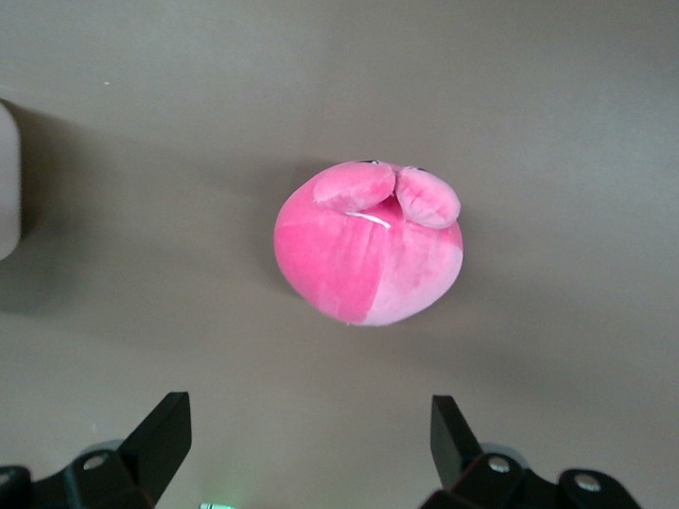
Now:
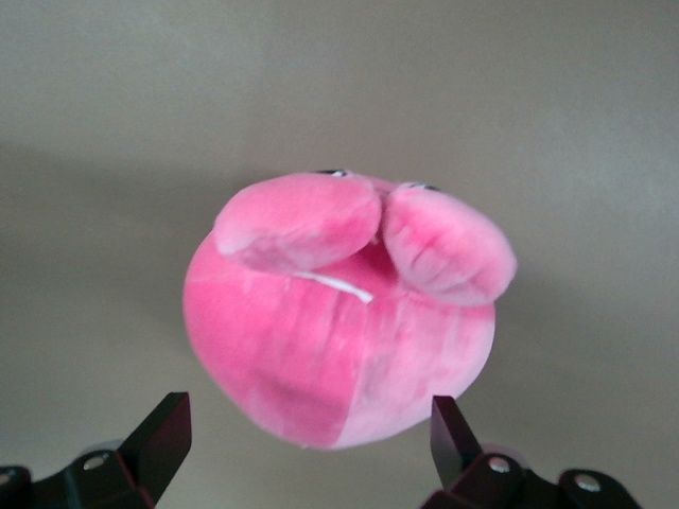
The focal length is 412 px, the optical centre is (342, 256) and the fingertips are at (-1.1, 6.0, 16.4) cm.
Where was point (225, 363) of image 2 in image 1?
[307, 268]
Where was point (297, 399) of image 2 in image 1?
[349, 285]
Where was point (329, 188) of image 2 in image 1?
[372, 169]
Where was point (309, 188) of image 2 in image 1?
[364, 169]
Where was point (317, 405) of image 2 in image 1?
[360, 287]
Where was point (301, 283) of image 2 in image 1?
[353, 219]
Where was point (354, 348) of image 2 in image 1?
[380, 253]
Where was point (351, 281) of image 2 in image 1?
[379, 217]
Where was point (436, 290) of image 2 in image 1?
[421, 217]
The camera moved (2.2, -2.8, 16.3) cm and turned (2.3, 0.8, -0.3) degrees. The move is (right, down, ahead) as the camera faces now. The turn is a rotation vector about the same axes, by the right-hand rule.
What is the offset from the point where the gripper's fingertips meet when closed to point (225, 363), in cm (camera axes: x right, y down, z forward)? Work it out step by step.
Same point in image 1: (307, 268)
Lens distortion: small
Without the rotation = (307, 268) rotated by (-2.3, -0.8, 0.3) degrees = (301, 284)
Parallax in y = 284 − 363 = -79 px
Pixels from centre = 284 − 256 = 28 px
Depth = (focal length × move down − pixels from centre × move ahead) ÷ parallax = (412 × (-2.8) − 28 × 16.3) ÷ (-79) = (-1153.6 − 456.4) ÷ (-79) = -1610 ÷ (-79) = 20.4 cm
Right of the camera = (x − centre x) × depth ÷ focal length = (225 − 342) × 20.4 ÷ 412 = -5.8 cm
Down from the camera = (y − centre y) × depth ÷ focal length = (363 − 256) × 20.4 ÷ 412 = 5.3 cm
From the fingertips = (right, down, depth) − fingertips = (-5.8, 5.3, 20.4) − (-1.1, 6.0, 16.4) = (-4.7, -0.7, 4.0) cm
Would closing now pinch that exact spot? no
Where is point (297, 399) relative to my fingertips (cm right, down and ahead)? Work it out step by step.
Same point in image 1: (349, 285)
Lens distortion: small
Without the rotation = (349, 285) rotated by (-2.3, -0.8, 0.3) degrees = (343, 302)
Parallax in y = 302 − 399 = -97 px
Pixels from centre = 302 − 256 = 46 px
Depth = (focal length × move down − pixels from centre × move ahead) ÷ parallax = (412 × (-2.8) − 46 × 16.3) ÷ (-97) = (-1153.6 − 749.8) ÷ (-97) = -1903.4 ÷ (-97) = 19.6 cm
Right of the camera = (x − centre x) × depth ÷ focal length = (297 − 342) × 19.6 ÷ 412 = -2.1 cm
Down from the camera = (y − centre y) × depth ÷ focal length = (399 − 256) × 19.6 ÷ 412 = 6.8 cm
From the fingertips = (right, down, depth) − fingertips = (-2.1, 6.8, 19.6) − (-1.1, 6.0, 16.4) = (-1.0, 0.8, 3.2) cm
Would closing now pinch that exact spot? no
